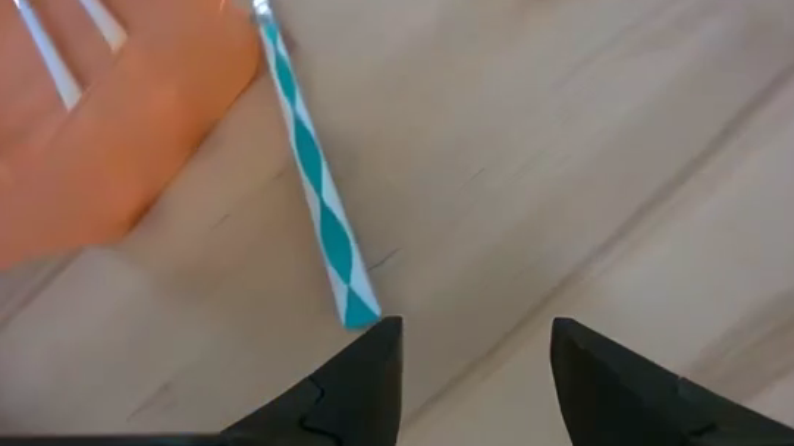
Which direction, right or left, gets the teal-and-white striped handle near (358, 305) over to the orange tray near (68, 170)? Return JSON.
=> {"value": "left"}
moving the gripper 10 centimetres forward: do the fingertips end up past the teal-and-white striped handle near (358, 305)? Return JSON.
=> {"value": true}
